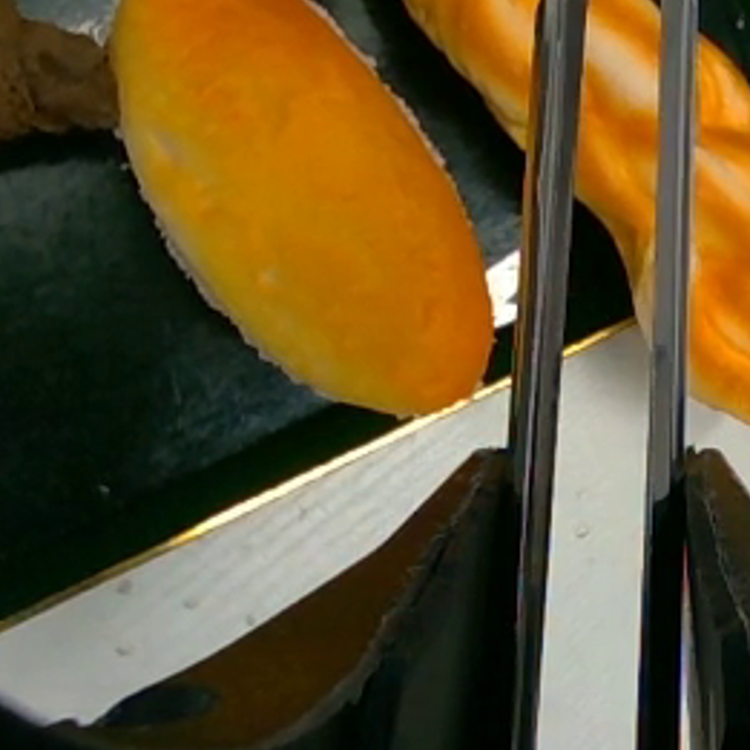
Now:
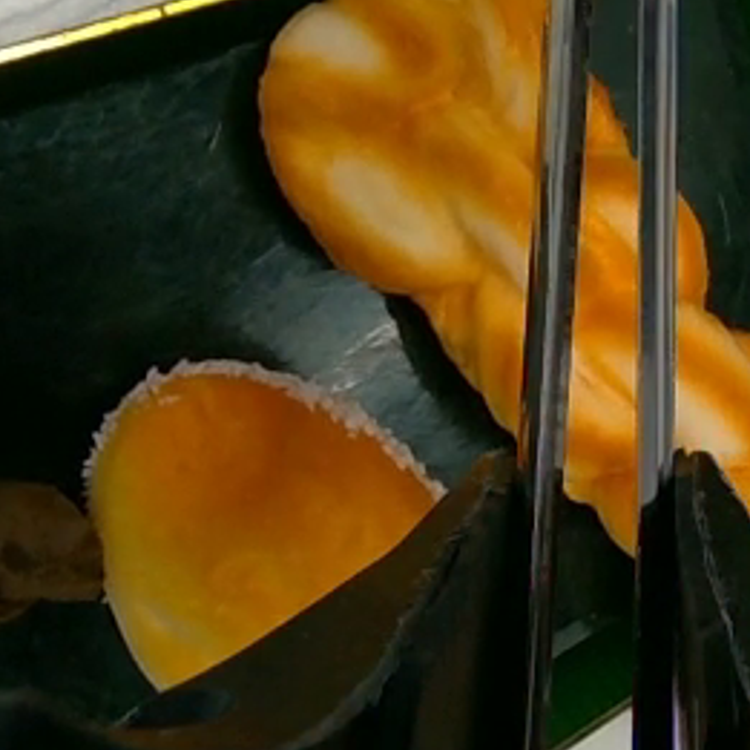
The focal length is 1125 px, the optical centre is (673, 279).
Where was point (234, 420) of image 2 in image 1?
out of view
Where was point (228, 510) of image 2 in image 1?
[217, 41]
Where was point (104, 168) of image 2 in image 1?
out of view
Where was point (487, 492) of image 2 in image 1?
on the gripper
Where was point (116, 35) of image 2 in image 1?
out of view
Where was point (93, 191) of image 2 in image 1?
out of view
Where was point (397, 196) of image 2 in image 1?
out of view
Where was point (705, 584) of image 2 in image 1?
on the gripper
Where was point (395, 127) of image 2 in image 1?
out of view
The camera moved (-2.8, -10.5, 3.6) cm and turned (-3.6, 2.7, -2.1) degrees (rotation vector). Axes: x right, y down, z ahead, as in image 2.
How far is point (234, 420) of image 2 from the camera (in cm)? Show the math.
In image 1: out of view, so can't triangulate
Depth by eye ≈ 18.5 cm
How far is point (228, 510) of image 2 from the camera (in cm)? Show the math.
In image 1: (217, 41)
Lens distortion: small
Without the rotation = (217, 41) rotated by (3.6, -2.7, 2.1) degrees = (157, -58)
Disparity in y = -58 − 510 = -568 px
Pixels from centre = -58 − 279 = -337 px
Depth = (focal length × move down − pixels from centre × move ahead) / disparity = (1125 × (-10.5) − (-337) × 3.6) / (-568) = (-11812.5 − (-1213.2)) / (-568) = -10599.3 / (-568) = 18.7 cm
